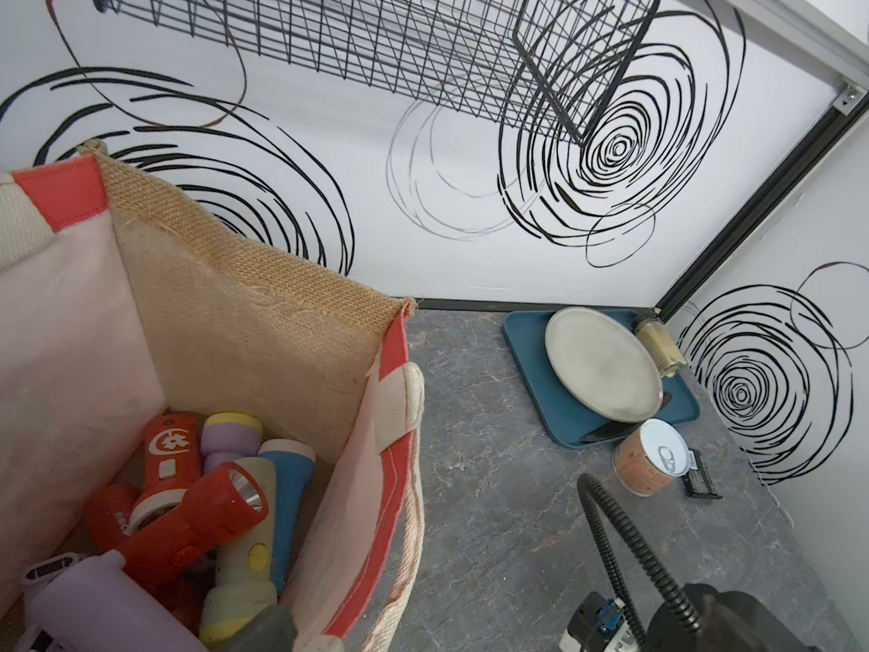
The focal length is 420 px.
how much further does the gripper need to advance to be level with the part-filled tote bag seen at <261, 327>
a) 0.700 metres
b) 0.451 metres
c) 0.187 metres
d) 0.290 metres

c

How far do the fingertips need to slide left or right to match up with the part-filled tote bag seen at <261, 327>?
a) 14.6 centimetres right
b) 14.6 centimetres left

b

